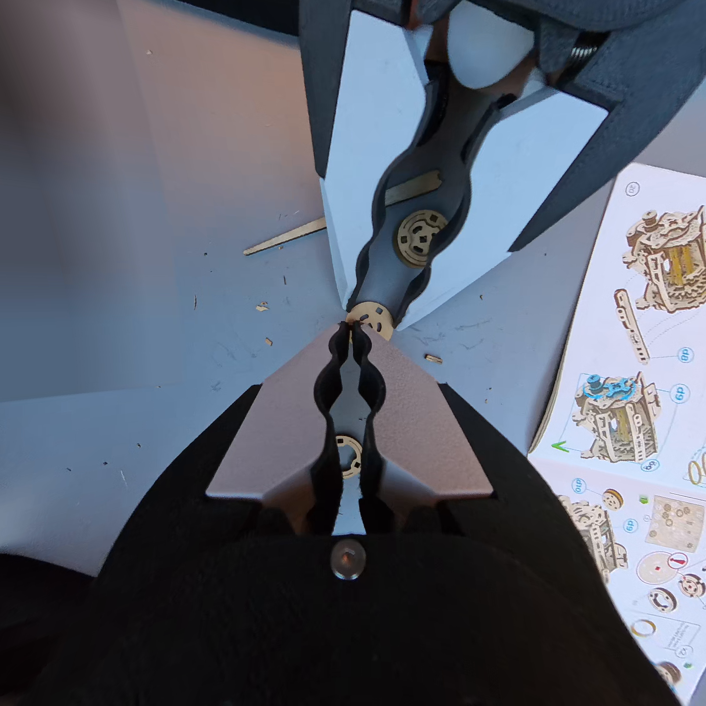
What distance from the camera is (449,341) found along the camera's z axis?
15.8 centimetres

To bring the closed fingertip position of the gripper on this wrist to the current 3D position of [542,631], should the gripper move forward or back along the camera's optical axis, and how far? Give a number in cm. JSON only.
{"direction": "back", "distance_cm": 11.1}

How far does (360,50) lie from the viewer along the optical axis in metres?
0.076

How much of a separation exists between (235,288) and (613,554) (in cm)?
25.7

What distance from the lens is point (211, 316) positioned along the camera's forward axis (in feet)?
0.526

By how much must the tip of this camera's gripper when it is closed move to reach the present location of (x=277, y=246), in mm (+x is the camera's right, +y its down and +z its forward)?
(-38, -42, 1)

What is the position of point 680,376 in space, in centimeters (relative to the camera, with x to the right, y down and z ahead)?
(16.8, 1.2, 15.2)

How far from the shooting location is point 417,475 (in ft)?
0.222

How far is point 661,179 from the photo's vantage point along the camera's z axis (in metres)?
0.143

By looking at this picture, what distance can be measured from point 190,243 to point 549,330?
0.634 feet

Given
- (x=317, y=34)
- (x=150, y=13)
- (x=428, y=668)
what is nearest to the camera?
(x=428, y=668)

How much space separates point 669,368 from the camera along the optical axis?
0.152m

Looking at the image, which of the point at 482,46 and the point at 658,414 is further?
the point at 658,414

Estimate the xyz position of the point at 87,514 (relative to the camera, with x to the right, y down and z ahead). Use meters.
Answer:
(-0.161, 0.098, 0.179)

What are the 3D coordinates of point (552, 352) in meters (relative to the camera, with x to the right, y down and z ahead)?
(0.105, 0.000, 0.157)

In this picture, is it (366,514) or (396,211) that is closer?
(396,211)

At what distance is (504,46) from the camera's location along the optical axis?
0.085 metres

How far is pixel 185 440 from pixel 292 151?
166mm

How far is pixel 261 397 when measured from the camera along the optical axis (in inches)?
3.56

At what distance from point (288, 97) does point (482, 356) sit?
162mm

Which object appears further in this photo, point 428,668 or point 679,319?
point 679,319

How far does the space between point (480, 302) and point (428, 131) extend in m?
0.085

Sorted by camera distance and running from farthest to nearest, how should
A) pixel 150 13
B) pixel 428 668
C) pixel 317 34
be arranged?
pixel 150 13, pixel 317 34, pixel 428 668

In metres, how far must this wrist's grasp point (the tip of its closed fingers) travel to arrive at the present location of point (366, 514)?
0.109

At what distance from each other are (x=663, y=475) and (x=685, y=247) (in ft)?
0.389

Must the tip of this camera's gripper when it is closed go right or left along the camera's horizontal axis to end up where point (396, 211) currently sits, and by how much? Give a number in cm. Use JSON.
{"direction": "right", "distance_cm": 2.4}

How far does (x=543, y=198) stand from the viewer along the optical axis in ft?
0.290
